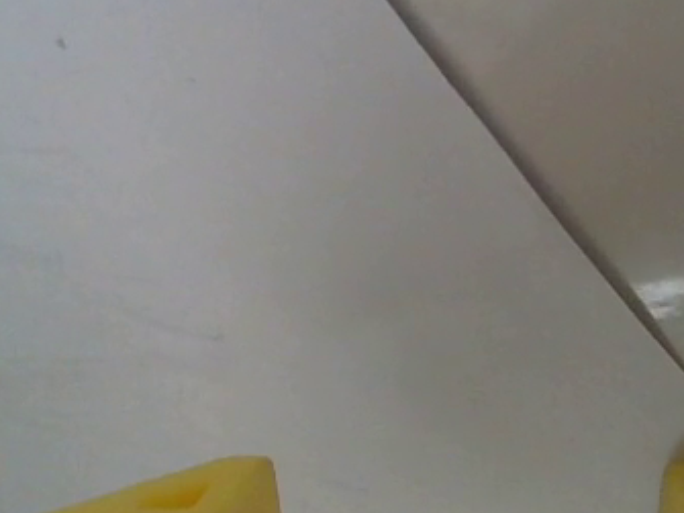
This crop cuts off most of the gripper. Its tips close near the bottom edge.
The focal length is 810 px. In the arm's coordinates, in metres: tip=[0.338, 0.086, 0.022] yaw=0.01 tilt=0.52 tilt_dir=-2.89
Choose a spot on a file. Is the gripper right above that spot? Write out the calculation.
File: at (221, 229)
Going straight down, the gripper lands at: (507, 439)
Error right in the picture ≈ -0.045 m
Error up in the picture ≈ 0.016 m
Picture right, in the arm's axes = (cos(yaw), sin(yaw)) = (cos(0.01), sin(0.01)) = (1.000, 0.010)
Picture up, in the arm's axes = (-sin(yaw), cos(yaw)) = (-0.010, 1.000)
Move = error right × picture right + error up × picture up = -0.045 × (1.000, 0.010) + 0.016 × (-0.010, 1.000) = (-0.045, 0.016) m
Target = tip + move = (0.338, 0.086) + (-0.045, 0.016) = (0.293, 0.102) m
Distance to move = √((-0.045)² + 0.016²) = 0.048 m
Lined up (within 0.02 m)? 0.048 ≥ 0.02, so no
